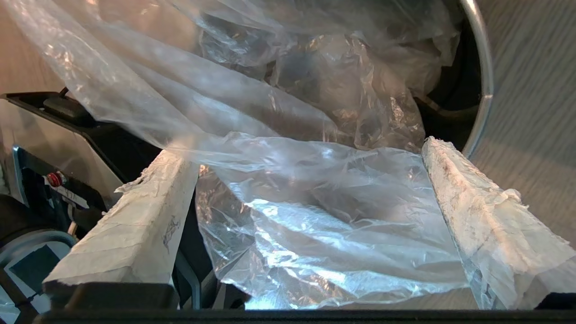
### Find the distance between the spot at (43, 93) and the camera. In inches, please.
21.1

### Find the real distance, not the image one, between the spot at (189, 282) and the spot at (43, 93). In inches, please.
17.5

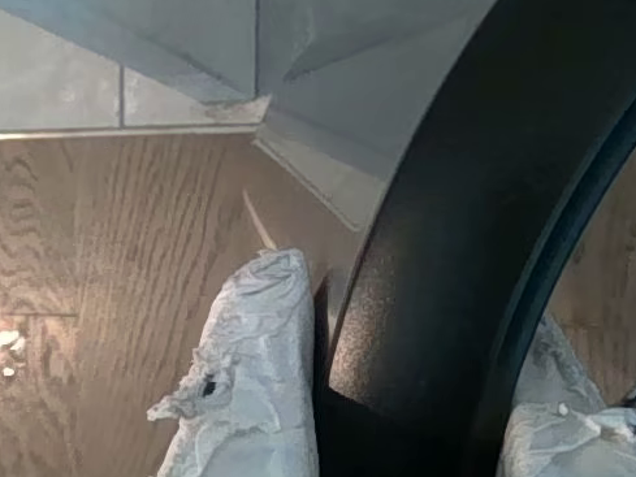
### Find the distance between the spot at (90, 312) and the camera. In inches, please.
24.9

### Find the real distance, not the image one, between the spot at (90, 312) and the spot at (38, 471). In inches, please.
5.2

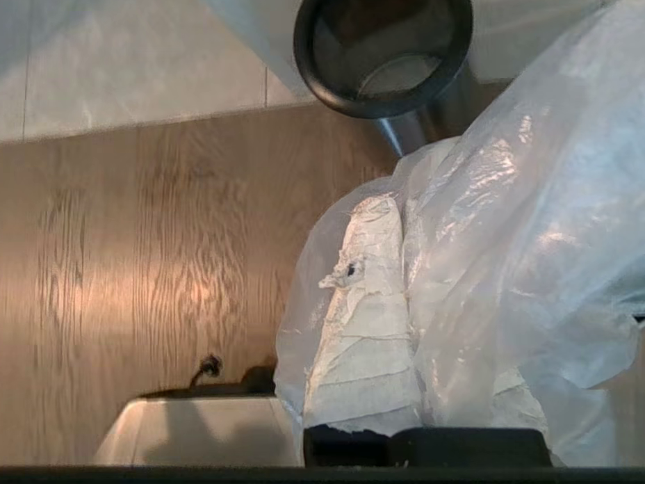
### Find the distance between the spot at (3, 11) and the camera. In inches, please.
45.8

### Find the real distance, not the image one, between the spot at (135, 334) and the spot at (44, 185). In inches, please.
16.4

